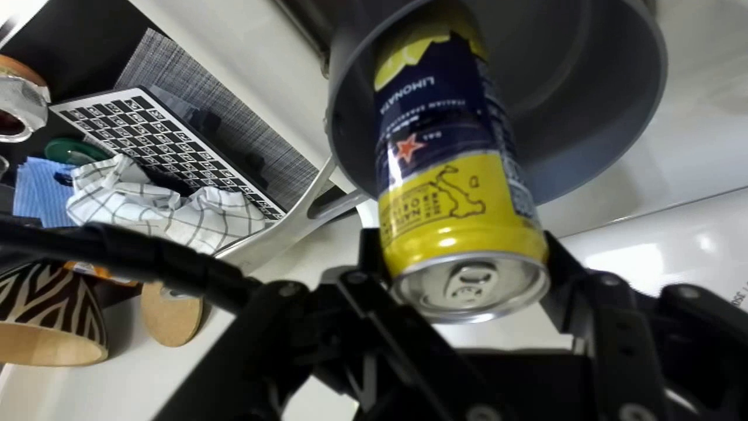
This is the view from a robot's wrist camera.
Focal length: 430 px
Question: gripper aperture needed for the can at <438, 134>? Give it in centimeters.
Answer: about 5.1cm

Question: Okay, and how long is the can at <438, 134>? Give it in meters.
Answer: about 0.119m

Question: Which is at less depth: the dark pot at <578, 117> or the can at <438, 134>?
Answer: the can

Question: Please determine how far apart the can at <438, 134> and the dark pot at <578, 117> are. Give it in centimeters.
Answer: about 15.5cm

